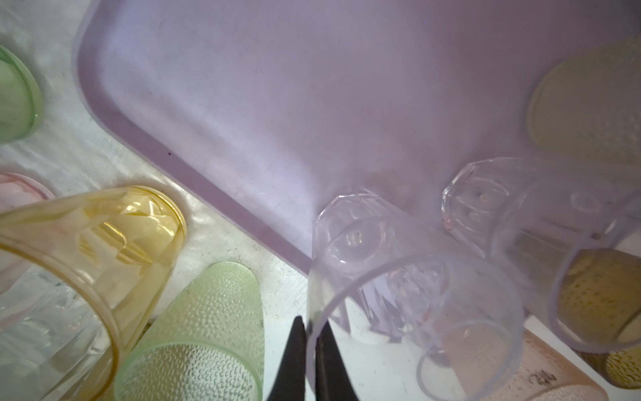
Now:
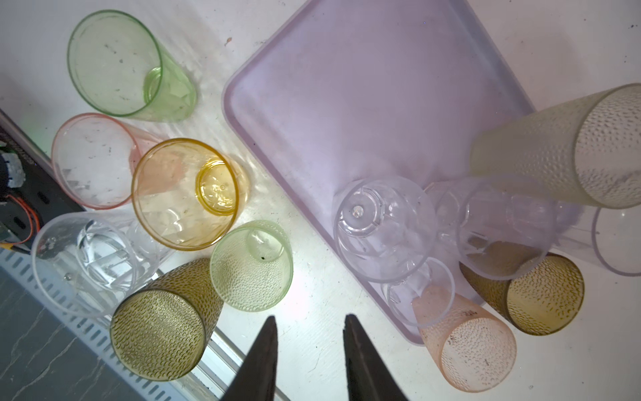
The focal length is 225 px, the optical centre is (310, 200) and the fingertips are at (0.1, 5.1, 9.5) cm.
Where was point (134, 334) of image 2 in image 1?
out of view
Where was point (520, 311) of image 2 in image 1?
[624, 355]
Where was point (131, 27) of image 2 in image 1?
out of view
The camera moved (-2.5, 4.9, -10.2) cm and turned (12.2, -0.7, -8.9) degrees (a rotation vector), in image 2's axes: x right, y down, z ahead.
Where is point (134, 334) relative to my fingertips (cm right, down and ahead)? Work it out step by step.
Same point in image 1: out of view, so can't triangulate
Depth by eye ≈ 18.5 cm
Right of the camera ≈ -14.5 cm
Down from the camera ≈ 10.4 cm
Offset = (right, down, depth) - fingertips = (-14.5, 10.4, 18.5) - (0.1, 5.1, 9.5) = (-14.6, 5.3, 9.0) cm
If I closed now, would that point be between the fingertips? no
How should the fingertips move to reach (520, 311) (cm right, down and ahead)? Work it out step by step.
Same point in image 1: (624, 355)
Lens distortion: small
With the camera's turn undone = (624, 355) rotated by (-12.2, 0.7, 8.9) degrees = (670, 509)
Disparity in y = 509 - 311 = 198 px
Pixels from centre = 509 - 200 = 309 px
Depth = (focal length * move down - pixels from centre * move ahead) / disparity = (225 * 4.9 - 309 * (-10.2)) / 198 = (1102.5 - (-3151.8)) / 198 = 4254.3 / 198 = 21.5 cm
Right of the camera ≈ 20.3 cm
Down from the camera ≈ 9.9 cm
Offset = (right, down, depth) - fingertips = (20.3, 9.9, 21.5) - (0.1, 5.1, 9.5) = (20.2, 4.8, 12.0) cm
If I closed now, would that point be between the fingertips? no
